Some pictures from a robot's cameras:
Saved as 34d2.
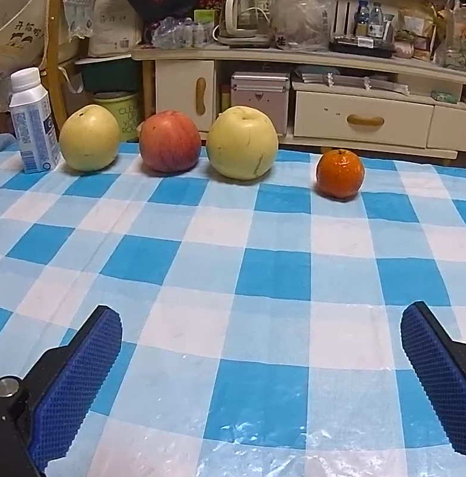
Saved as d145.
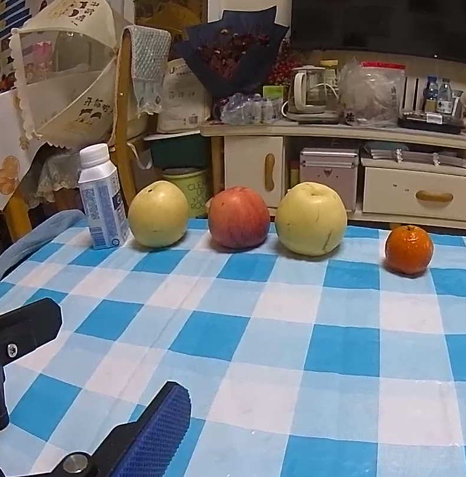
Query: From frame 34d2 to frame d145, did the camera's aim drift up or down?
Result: Up.
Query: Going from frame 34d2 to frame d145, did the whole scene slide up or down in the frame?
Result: Down.
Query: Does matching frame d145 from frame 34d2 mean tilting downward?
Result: No.
